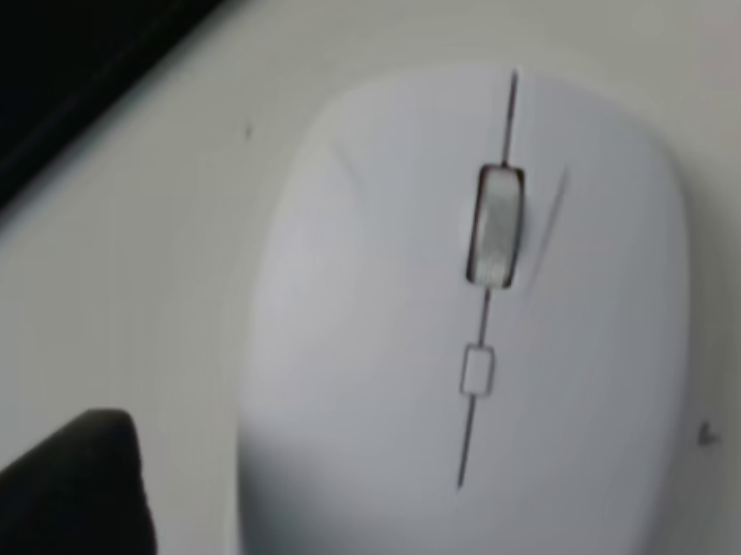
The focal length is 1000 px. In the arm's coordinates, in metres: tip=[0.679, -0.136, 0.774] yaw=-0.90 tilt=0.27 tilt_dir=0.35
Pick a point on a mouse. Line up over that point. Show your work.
Mouse: pixel (465, 390)
Where the gripper would land: (507, 344)
Gap right in the picture ≈ -0.006 m
Gap up in the picture ≈ -0.007 m
Picture right, in the arm's axes = (cos(yaw), sin(yaw)) = (cos(-0.90), sin(-0.90)) = (0.622, -0.783)
Picture up, in the arm's axes = (-sin(yaw), cos(yaw)) = (0.783, 0.622)
Move = gap right * picture right + gap up * picture up = -0.006 * (0.622, -0.783) + (-0.007) * (0.783, 0.622) = (-0.009, 0.000) m
New position = tip + move = (0.679, -0.136) + (-0.009, 0.000) = (0.670, -0.136) m
Length of the move = sqrt((-0.009)^2 + 0.000^2) = 0.009 m
Lined up before moving (within 0.02 m)? 0.009 < 0.02, so yes
